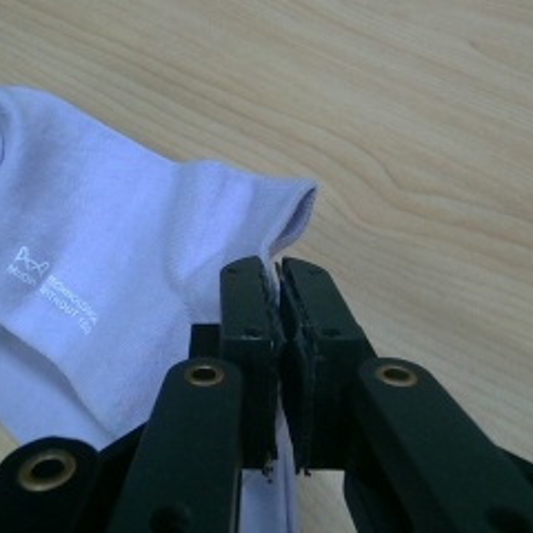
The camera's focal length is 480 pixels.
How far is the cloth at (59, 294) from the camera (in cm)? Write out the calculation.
Real size ≈ 12.0 cm
Endpoints: (14, 433), (114, 132)
Apparent size = √((114 - 14)² + (433 - 132)²) = 317 px
Depth = focal length · real size / apparent size = 480 · 12.0 / 317 = 18.2 cm
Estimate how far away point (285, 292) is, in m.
0.095
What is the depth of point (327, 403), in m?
0.076
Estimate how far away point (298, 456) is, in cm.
7.9
